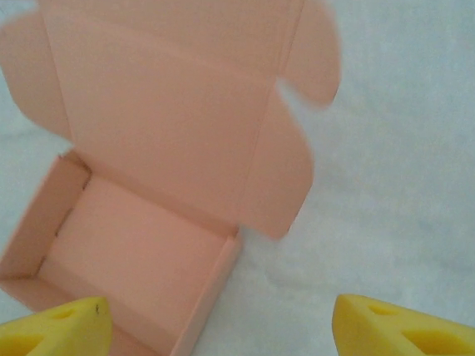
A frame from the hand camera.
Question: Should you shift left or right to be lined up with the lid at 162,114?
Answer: left

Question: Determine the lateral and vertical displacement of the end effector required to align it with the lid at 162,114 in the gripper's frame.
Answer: left 3.2cm, up 3.0cm

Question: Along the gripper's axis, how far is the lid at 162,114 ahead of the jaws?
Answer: about 11.5cm

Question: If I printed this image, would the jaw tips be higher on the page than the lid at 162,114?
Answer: no

